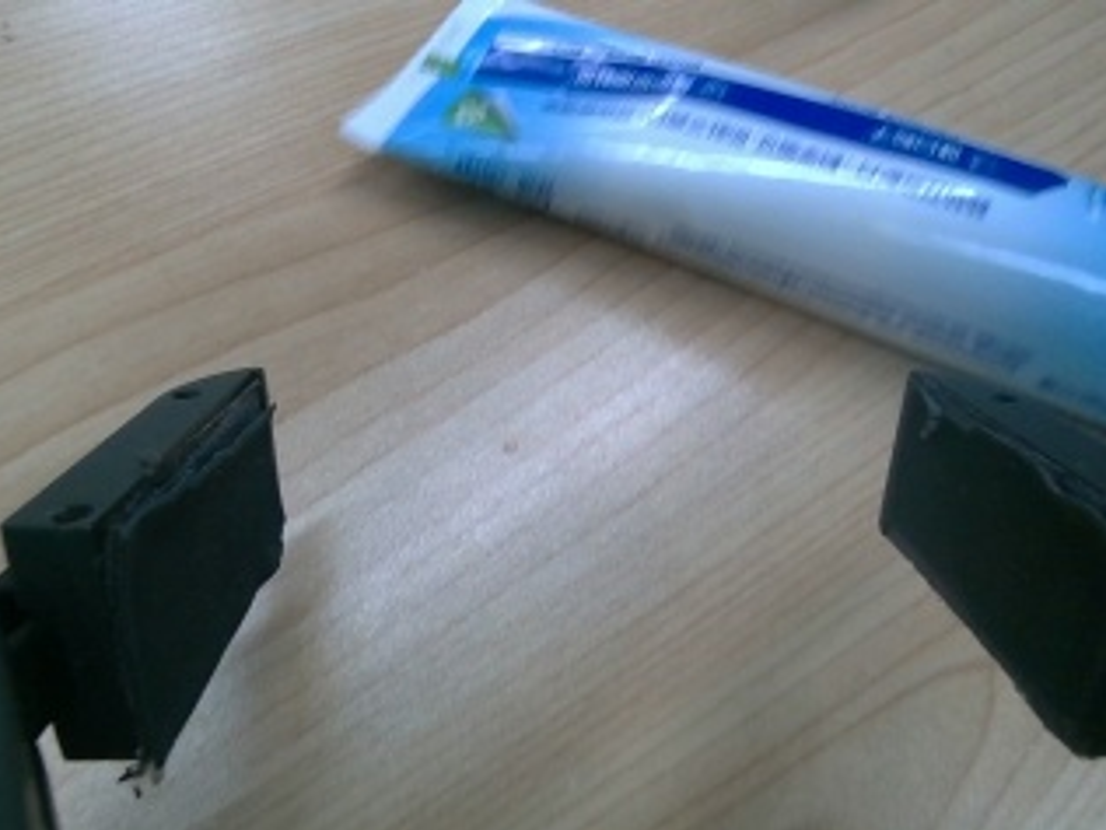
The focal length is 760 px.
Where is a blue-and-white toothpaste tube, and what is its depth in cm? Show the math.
Location: (1037, 278)
Edges: (809, 307), (879, 113)
Apparent span = √((879 - 809)² + (307 - 113)²) = 206 px
True span ≈ 3.6 cm
Distance = focal length × true span / apparent span = 760 × 3.6 / 206 = 13.3 cm
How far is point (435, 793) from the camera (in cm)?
10.7
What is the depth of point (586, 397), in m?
0.137
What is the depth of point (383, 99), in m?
0.151
